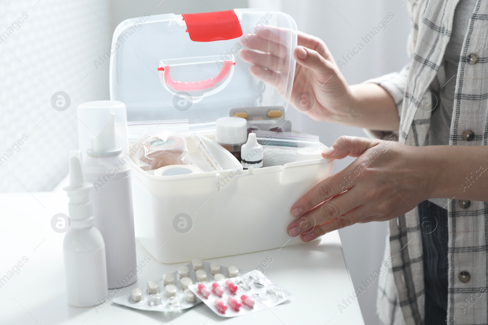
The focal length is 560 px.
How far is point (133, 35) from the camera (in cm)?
67.3
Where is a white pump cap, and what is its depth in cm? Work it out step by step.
Pixel: (78, 193)
Edge pixels: (73, 150), (82, 226)
Size in pixels = √((82 - 73)² + (226 - 150)²) = 77 px
Actual size ≈ 6.5 cm
Distance = focal length × actual size / size in pixels = 560 × 6.5 / 77 = 47.3 cm
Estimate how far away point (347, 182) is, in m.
0.59
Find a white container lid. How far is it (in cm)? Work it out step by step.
Pixel: (197, 64)
Edge pixels: (109, 74), (292, 52)
Size in pixels = √((292 - 109)² + (74 - 52)²) = 184 px
Actual size ≈ 23.5 cm
Distance = focal length × actual size / size in pixels = 560 × 23.5 / 184 = 71.5 cm
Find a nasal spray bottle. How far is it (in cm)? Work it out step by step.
Pixel: (110, 183)
Edge pixels: (98, 102), (123, 286)
Size in pixels = √((123 - 98)² + (286 - 102)²) = 186 px
Actual size ≈ 16.8 cm
Distance = focal length × actual size / size in pixels = 560 × 16.8 / 186 = 50.6 cm
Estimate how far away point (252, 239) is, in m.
0.60
